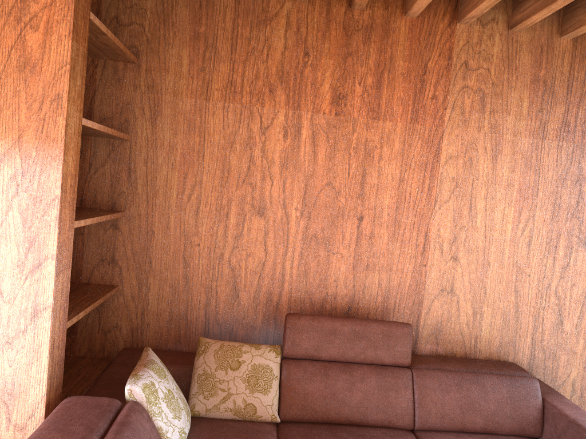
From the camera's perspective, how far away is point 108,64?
98.0 inches

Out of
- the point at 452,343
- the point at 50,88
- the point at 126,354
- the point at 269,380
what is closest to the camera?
the point at 50,88

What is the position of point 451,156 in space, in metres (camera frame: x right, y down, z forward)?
(0.79, -0.34, 2.66)

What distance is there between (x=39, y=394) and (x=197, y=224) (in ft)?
3.55

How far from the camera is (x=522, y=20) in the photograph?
250 centimetres

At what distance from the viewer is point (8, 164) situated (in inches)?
66.3

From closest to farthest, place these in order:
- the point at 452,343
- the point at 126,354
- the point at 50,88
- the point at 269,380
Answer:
the point at 50,88
the point at 269,380
the point at 126,354
the point at 452,343

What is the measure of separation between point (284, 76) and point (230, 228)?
815mm

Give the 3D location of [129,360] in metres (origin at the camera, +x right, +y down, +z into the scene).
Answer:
(-0.82, 0.65, 2.41)

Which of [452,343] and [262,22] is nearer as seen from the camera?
[262,22]

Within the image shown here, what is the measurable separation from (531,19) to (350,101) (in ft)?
3.11

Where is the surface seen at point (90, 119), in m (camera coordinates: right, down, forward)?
(-1.04, -0.51, 2.50)

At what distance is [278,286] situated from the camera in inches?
104

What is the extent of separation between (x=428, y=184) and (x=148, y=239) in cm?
147

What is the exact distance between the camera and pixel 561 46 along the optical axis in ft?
8.73

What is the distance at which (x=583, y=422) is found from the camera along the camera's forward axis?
222 cm

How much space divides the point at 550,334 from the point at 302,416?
146cm

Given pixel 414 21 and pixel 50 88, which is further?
pixel 414 21

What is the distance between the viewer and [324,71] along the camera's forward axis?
8.45ft

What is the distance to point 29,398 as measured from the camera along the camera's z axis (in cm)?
175

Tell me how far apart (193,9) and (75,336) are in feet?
5.72

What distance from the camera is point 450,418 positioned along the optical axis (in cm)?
236

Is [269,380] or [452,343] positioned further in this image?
[452,343]
